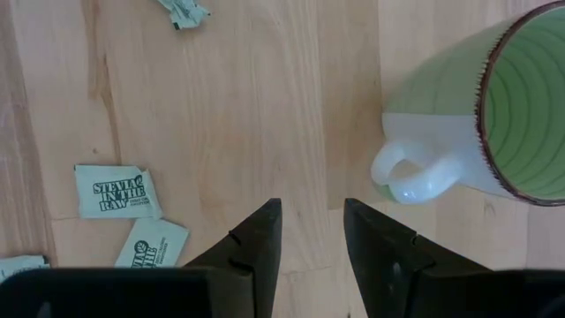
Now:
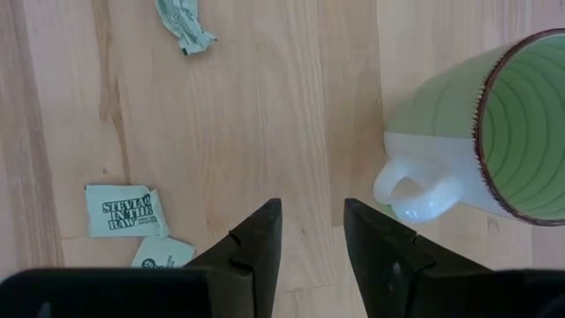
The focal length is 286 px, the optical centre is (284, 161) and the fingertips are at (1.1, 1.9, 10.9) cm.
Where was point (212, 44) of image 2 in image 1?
[206, 19]
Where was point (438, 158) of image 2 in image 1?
[437, 137]
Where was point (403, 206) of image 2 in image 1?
[401, 187]
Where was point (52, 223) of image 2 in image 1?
[41, 203]
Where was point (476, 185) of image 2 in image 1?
[476, 164]
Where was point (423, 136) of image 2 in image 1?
[422, 115]
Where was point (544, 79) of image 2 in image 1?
[547, 56]
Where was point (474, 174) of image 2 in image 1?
[475, 152]
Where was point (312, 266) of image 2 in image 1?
[307, 249]
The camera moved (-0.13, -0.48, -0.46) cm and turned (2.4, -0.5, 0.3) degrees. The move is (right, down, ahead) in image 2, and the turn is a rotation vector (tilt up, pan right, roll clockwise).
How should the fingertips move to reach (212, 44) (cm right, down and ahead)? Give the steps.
Same point in image 1: (206, 19)
Lens distortion: small
Without the rotation = (206, 19) rotated by (-2.4, 0.5, -0.3) degrees = (209, 34)
Disparity in y = 34 - 44 = -10 px
Pixels from centre = 34 - 161 = -127 px
Depth = (focal length * move down - pixels from centre * move ahead) / disparity = (286 * (-0.48) - (-127) * (-0.46)) / (-10) = (-137.28 - 58.42) / (-10) = -195.7 / (-10) = 19.6 cm
Right of the camera = (x - centre x) * depth / focal length = (212 - 284) * 19.6 / 286 = -4.9 cm
Down from the camera = (y - centre y) * depth / focal length = (44 - 161) * 19.6 / 286 = -8.0 cm
From the fingertips = (right, down, depth) - fingertips = (-4.9, -8.0, 19.6) - (1.1, 1.9, 10.9) = (-6.0, -9.9, 8.7) cm
If I closed now, would that point be between the fingertips? no
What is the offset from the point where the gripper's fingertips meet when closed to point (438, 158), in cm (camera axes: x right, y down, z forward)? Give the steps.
Same point in image 1: (437, 137)
Lens distortion: small
Without the rotation = (437, 137) rotated by (-2.4, 0.5, -0.3) degrees = (440, 148)
Disparity in y = 148 - 158 = -10 px
Pixels from centre = 148 - 161 = -13 px
Depth = (focal length * move down - pixels from centre * move ahead) / disparity = (286 * (-0.48) - (-13) * (-0.46)) / (-10) = (-137.28 - 5.98) / (-10) = -143.26 / (-10) = 14.3 cm
Right of the camera = (x - centre x) * depth / focal length = (438 - 284) * 14.3 / 286 = 7.7 cm
Down from the camera = (y - centre y) * depth / focal length = (158 - 161) * 14.3 / 286 = -0.2 cm
From the fingertips = (right, down, depth) - fingertips = (7.7, -0.2, 14.3) - (1.1, 1.9, 10.9) = (6.6, -2.1, 3.4) cm
If I closed now, would that point be between the fingertips? no
